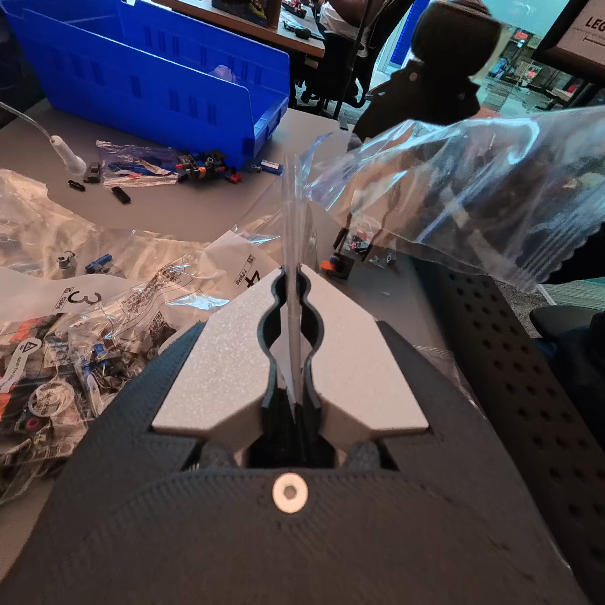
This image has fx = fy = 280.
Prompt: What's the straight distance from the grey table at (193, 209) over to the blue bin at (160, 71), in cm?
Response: approximately 15.4 cm

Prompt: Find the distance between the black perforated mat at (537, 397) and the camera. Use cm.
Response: approximately 25.8 cm

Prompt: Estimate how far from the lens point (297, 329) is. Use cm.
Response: approximately 13.9 cm

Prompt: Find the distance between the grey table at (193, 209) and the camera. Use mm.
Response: approximately 316 mm

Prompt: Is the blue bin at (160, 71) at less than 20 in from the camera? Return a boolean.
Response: true

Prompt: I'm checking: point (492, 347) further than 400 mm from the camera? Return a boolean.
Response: false

